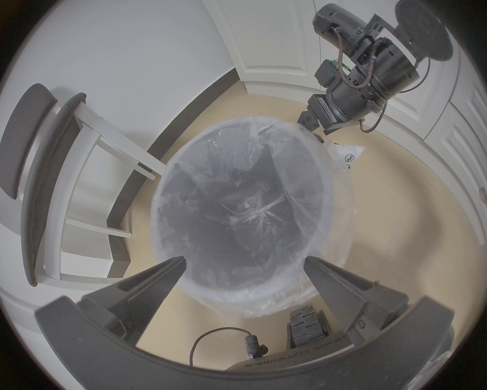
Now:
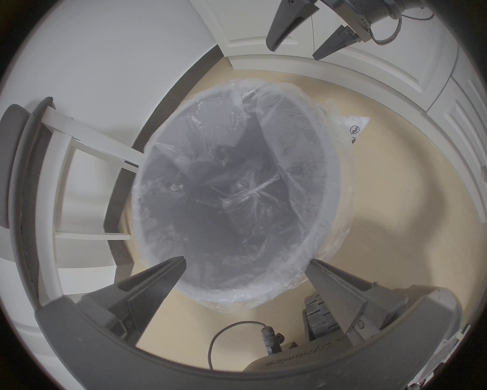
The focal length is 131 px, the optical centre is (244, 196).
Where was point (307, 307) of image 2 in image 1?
[292, 319]
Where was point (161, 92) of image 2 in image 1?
[180, 106]
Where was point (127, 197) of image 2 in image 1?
[134, 198]
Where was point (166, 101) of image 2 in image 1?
[183, 114]
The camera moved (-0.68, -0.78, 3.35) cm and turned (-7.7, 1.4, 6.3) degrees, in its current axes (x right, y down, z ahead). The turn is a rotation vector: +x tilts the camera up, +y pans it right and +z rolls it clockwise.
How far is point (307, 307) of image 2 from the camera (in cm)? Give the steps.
In image 1: (292, 319)
Lens distortion: too large to triangulate
Estimated depth ≈ 18.2 cm
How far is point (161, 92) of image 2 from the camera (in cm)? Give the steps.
In image 1: (180, 106)
Lens distortion: too large to triangulate
Estimated depth ≈ 47.4 cm
